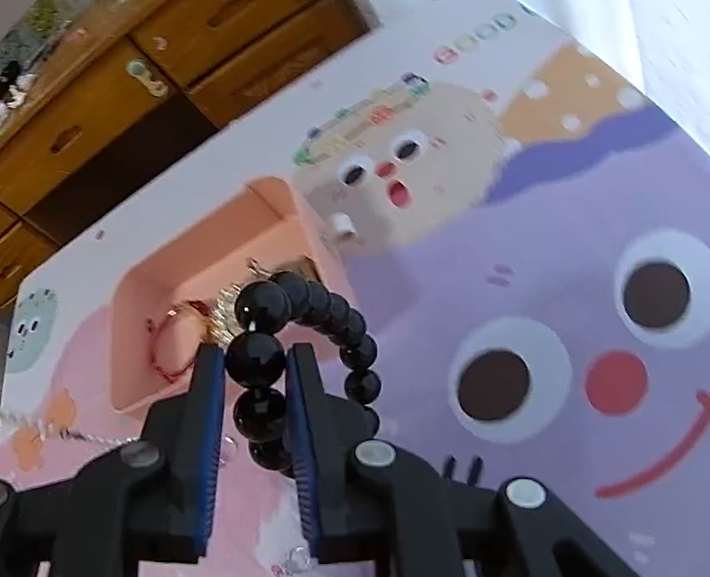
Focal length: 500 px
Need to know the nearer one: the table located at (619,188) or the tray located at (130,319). The table.
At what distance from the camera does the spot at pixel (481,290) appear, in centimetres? Approx. 28.2 cm.
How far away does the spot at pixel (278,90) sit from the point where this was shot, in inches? Approx. 35.1 in.
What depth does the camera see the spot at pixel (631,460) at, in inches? Approx. 8.0 in.
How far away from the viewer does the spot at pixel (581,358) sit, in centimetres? Approx. 23.8 cm.
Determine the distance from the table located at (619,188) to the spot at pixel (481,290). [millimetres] Approx. 105 mm.
